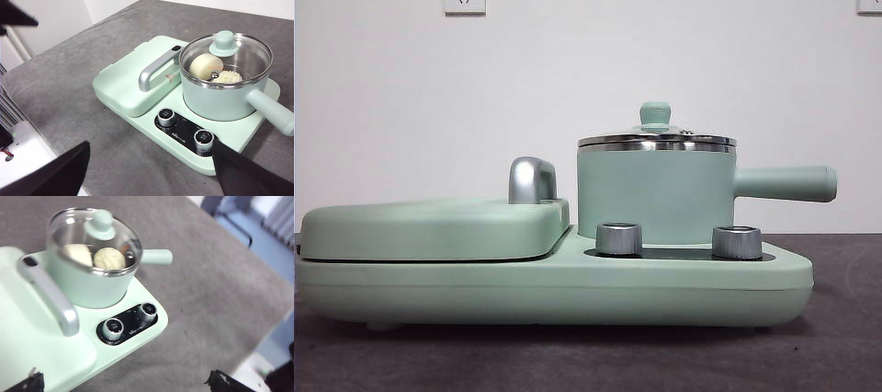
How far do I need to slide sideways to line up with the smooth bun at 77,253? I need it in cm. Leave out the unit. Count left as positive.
8.1

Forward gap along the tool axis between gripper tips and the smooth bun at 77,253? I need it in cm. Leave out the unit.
29.2

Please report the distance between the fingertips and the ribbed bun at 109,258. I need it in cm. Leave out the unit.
29.5

